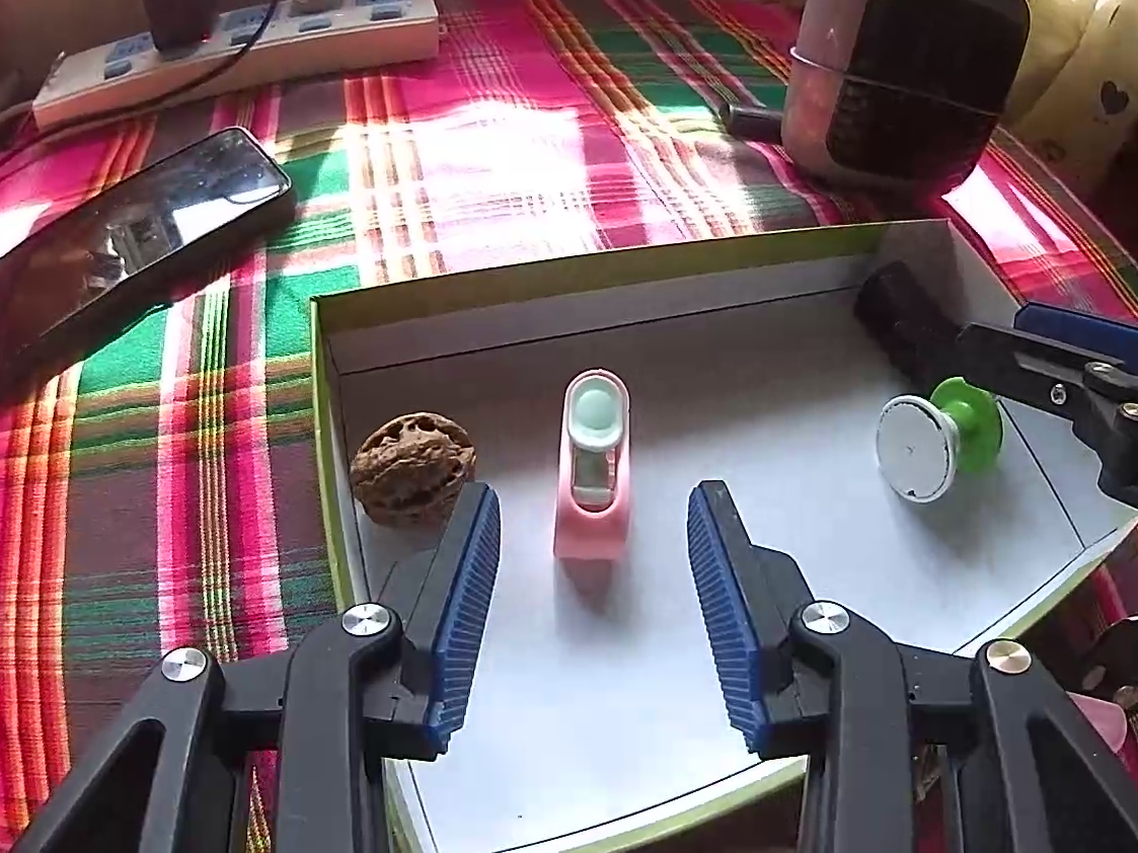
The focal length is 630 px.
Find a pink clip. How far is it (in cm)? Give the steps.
Location: (593, 460)
Endpoints: (590, 559), (601, 371)
Size in pixels = √((601 − 590)² + (559 − 371)²) = 188 px
Real size ≈ 5.0 cm
Depth = focal length × real size / size in pixels = 630 × 5.0 / 188 = 16.8 cm
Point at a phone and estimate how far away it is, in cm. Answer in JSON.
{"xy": [148, 241], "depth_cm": 19.5}
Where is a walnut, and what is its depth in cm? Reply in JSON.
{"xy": [413, 465], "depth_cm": 14.1}
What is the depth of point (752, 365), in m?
0.207
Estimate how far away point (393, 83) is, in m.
0.302
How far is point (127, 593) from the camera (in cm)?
12.9
